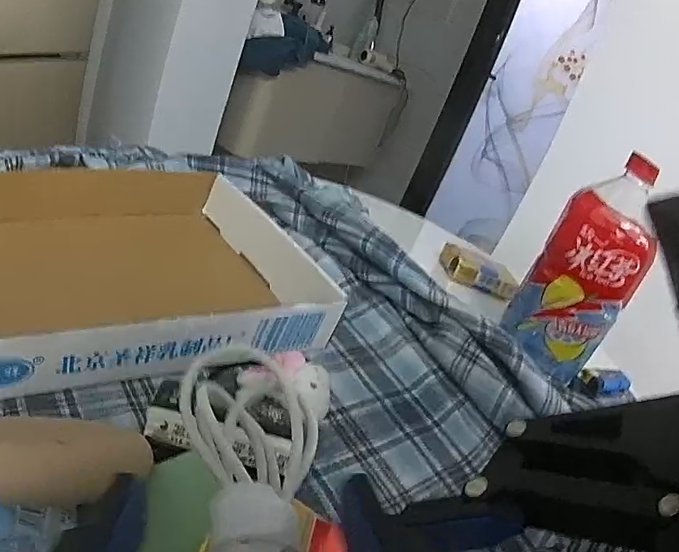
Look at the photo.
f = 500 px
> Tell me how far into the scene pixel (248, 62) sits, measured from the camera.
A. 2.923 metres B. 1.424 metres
B. 1.424 metres
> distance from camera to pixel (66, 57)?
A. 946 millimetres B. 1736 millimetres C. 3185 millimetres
A. 946 millimetres
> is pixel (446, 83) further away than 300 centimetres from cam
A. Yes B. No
B. No
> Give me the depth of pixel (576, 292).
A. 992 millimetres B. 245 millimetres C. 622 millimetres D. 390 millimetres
D. 390 millimetres
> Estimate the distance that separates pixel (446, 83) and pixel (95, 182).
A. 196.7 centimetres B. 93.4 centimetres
A. 196.7 centimetres
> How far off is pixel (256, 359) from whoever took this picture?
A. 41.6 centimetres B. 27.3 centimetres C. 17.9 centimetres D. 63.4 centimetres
B. 27.3 centimetres
